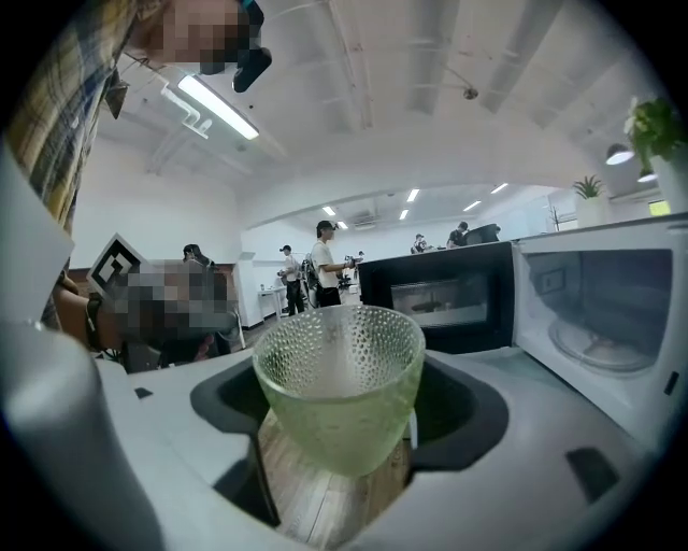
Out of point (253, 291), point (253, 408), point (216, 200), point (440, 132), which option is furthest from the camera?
point (253, 291)

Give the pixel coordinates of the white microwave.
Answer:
[614,312]

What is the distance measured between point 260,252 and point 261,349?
3.949m

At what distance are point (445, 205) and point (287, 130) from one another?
4439 mm

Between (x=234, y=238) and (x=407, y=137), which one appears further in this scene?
(x=234, y=238)

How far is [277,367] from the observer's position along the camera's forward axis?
0.088 meters

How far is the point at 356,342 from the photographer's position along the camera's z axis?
0.352 ft

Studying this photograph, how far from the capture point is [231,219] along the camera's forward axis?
2.828 meters

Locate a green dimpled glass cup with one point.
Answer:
[340,383]

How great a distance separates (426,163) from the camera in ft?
7.453

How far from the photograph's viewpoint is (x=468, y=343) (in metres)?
0.297

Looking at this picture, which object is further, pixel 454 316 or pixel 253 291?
pixel 253 291

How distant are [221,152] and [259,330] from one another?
3.339 meters

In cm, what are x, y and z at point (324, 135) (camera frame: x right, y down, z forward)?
(-37.8, -242.6, 236.5)

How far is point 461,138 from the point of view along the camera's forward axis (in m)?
2.015

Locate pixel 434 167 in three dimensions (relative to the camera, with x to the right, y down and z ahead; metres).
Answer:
(1.516, -1.762, 2.257)

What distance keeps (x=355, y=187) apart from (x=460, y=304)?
2686 millimetres

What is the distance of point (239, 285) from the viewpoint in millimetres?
2905

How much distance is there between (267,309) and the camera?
3.530 meters
